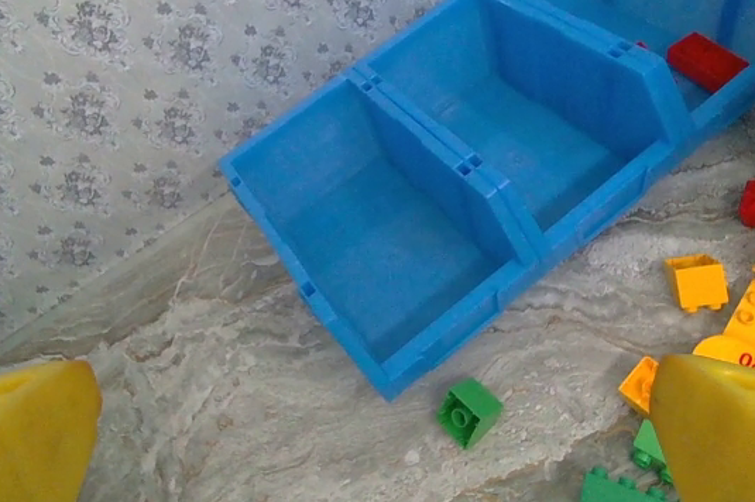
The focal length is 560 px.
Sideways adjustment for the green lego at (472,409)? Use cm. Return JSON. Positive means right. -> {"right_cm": 7}
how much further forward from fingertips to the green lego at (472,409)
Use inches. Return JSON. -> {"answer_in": 8}
